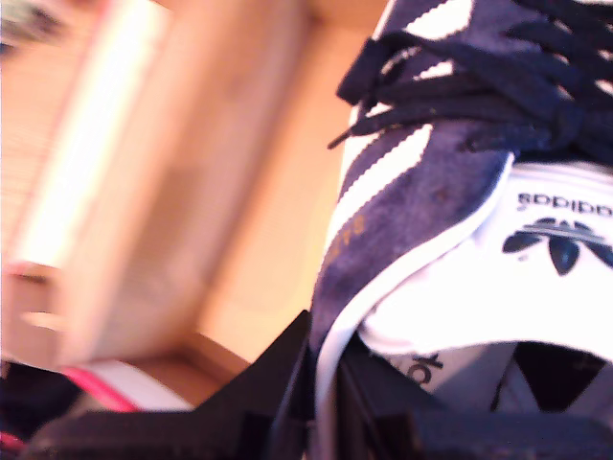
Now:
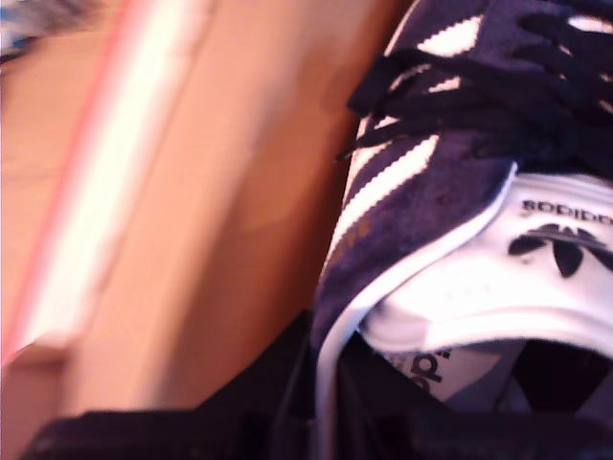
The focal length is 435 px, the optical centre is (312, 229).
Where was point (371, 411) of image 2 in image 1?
on the gripper
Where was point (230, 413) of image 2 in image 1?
on the gripper
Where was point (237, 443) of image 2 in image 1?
on the gripper
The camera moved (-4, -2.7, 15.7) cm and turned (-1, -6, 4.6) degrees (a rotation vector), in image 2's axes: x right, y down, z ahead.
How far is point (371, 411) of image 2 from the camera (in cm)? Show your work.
Same point in image 1: it moves with the camera, so can't triangulate
Estimated depth ≈ 7.8 cm
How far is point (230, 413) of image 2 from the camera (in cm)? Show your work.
Same point in image 1: it moves with the camera, so can't triangulate
Estimated depth ≈ 5.7 cm
